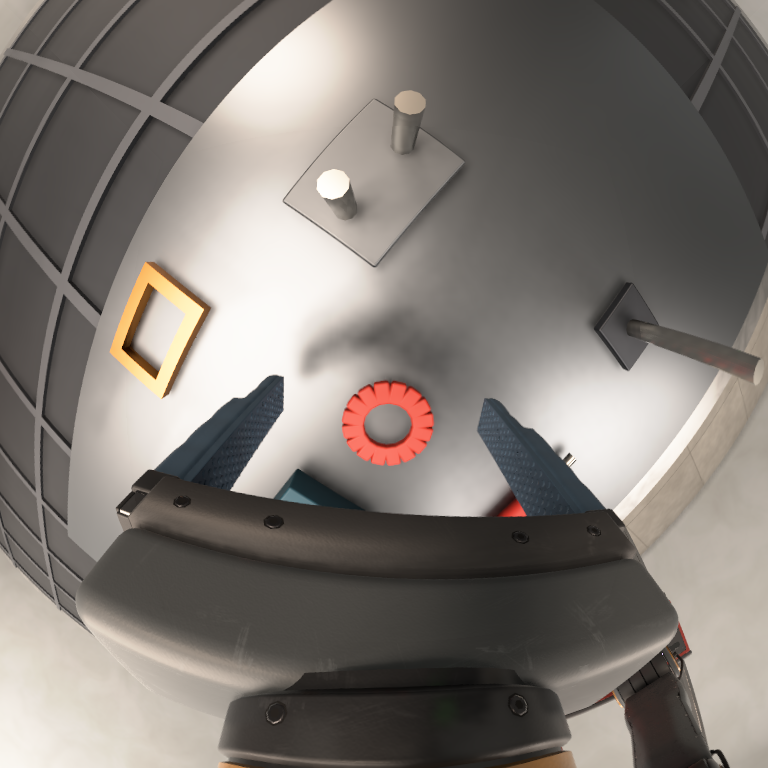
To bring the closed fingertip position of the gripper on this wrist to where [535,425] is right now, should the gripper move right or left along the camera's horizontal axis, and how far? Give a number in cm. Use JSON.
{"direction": "right", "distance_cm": 12.9}

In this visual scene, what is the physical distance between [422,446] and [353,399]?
6.6cm

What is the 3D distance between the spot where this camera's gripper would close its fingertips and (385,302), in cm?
7.2

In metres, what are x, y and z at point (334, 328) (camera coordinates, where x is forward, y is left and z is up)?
(0.231, 0.035, 0.040)

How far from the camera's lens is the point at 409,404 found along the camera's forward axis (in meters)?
0.241

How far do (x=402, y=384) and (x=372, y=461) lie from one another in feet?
0.222

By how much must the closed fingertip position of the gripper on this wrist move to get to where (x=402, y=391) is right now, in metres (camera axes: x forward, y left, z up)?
(0.030, -0.014, 0.008)

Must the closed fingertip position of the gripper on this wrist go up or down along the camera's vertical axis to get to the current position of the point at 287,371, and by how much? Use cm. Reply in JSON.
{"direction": "up", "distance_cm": 2.3}

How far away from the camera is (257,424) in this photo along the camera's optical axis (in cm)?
15.6

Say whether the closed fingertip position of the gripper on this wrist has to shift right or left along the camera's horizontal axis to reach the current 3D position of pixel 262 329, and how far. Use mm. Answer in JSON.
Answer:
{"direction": "left", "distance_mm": 90}

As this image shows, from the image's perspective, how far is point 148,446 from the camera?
0.856ft

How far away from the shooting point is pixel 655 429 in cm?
26.4

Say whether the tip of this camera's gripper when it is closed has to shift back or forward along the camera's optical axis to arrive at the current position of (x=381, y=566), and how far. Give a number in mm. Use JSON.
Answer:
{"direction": "back", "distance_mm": 149}

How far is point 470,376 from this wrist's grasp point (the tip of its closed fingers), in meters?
0.077

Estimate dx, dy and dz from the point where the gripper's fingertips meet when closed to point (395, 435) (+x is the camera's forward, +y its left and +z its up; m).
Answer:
(0.050, -0.009, -0.028)

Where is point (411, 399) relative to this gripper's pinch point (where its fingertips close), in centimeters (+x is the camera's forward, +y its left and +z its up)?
(3.2, -2.0, 0.2)

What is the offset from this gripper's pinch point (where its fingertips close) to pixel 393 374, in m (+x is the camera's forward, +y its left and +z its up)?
(0.034, -0.007, 0.020)

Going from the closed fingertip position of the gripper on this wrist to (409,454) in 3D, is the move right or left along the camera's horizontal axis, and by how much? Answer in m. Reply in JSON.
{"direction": "right", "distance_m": 0.020}

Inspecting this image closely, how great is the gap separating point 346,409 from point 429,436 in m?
0.067

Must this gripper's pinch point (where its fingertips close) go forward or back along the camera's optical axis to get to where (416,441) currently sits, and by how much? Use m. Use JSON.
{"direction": "forward", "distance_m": 0.043}
